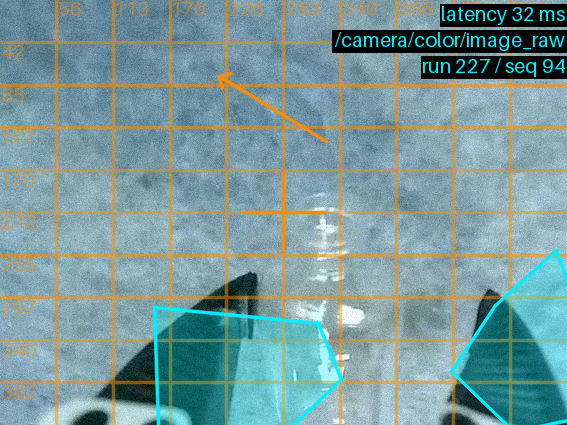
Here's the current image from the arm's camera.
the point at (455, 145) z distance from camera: 104 mm
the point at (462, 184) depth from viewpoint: 110 mm
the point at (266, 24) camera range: 95 mm
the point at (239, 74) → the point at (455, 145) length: 59 mm
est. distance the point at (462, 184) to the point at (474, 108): 21 mm
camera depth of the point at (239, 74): 103 mm
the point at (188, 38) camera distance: 100 mm
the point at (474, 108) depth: 99 mm
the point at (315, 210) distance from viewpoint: 121 mm
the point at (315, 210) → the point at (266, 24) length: 53 mm
